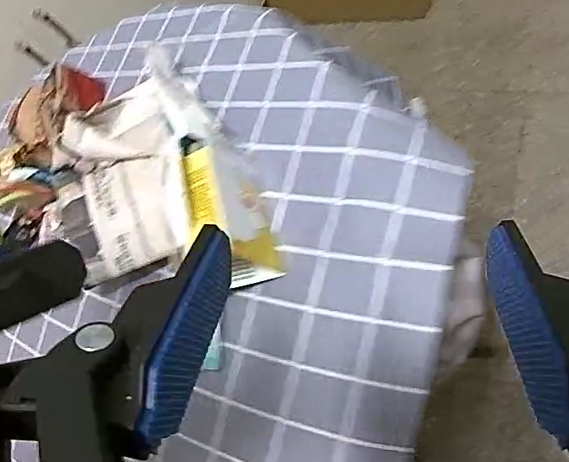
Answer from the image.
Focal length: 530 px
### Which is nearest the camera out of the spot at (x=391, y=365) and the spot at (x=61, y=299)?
the spot at (x=61, y=299)

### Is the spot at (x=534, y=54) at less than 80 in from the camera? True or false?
true

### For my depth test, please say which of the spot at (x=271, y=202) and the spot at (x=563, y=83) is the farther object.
the spot at (x=563, y=83)

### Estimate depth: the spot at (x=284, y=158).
14 in

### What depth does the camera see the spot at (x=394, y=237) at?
12 in

